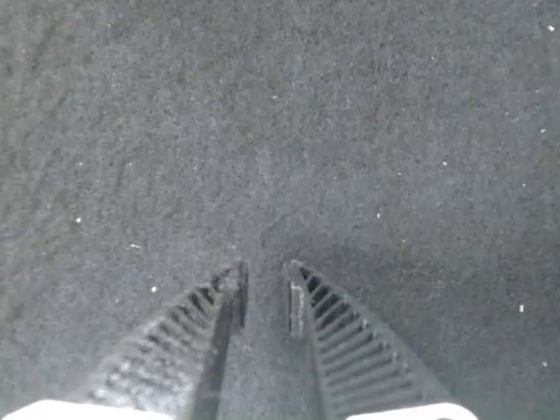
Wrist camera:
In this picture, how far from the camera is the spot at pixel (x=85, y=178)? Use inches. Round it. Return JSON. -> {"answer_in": 6}
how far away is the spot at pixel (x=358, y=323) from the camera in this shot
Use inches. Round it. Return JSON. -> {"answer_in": 4}
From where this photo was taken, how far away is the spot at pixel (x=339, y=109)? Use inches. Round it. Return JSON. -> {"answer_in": 6}
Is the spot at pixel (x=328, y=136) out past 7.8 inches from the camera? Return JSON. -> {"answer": false}
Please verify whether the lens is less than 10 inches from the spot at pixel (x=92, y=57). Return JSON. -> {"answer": true}
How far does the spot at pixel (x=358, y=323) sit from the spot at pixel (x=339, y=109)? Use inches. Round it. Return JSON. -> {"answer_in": 3}
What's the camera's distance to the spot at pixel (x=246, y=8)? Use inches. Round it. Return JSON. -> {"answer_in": 6}
